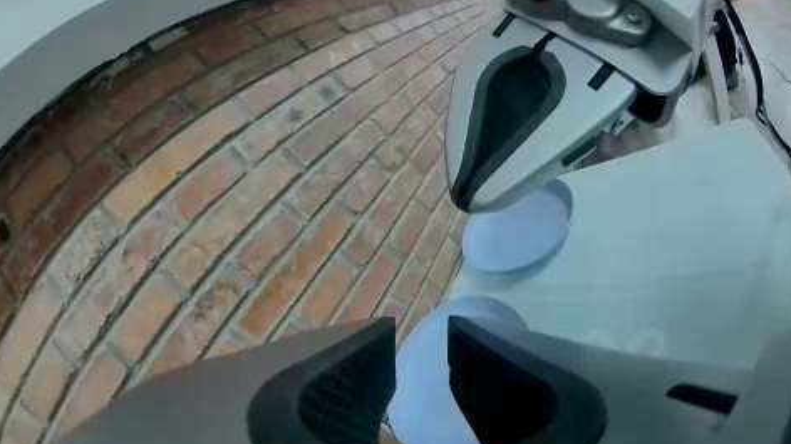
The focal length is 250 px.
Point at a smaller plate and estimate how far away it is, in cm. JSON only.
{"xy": [518, 235], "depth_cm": 51.9}
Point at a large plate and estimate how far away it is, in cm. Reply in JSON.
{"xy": [426, 423], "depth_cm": 31.6}
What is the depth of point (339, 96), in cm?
48.7
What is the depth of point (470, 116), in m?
0.133
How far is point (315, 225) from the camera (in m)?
0.398
